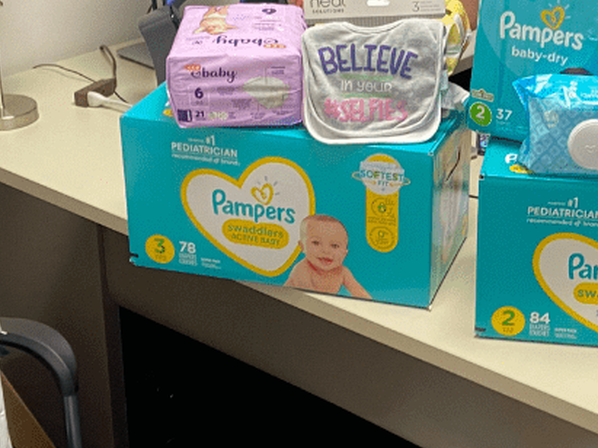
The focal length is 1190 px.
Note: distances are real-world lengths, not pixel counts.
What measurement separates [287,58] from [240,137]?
0.13 metres

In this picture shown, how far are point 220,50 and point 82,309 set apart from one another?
1.09 metres

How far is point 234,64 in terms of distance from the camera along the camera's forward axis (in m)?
1.61

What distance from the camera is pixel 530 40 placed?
1602 mm

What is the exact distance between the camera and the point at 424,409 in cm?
200

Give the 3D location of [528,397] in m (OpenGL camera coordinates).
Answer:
(0.30, -0.23, -1.53)

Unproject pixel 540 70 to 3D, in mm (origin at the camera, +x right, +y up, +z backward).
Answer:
(334, 213, -1619)

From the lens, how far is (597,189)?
147cm

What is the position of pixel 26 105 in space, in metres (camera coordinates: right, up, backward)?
(-0.54, 0.24, -2.45)

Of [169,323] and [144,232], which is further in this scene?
[169,323]

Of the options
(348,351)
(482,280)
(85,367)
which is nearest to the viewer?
(482,280)

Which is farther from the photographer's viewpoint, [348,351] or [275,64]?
[348,351]

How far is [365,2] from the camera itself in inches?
65.4

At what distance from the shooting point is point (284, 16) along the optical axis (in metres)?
1.73

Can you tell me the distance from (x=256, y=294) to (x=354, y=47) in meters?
0.73

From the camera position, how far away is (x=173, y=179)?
173cm

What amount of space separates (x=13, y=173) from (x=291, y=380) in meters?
0.63

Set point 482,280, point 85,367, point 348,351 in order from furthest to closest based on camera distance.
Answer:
point 85,367
point 348,351
point 482,280

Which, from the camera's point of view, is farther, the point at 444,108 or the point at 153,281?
the point at 153,281

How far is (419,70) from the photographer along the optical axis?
158 cm

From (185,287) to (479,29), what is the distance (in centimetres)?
93

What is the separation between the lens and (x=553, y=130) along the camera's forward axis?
1457 millimetres

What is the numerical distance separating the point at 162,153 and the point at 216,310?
630 millimetres
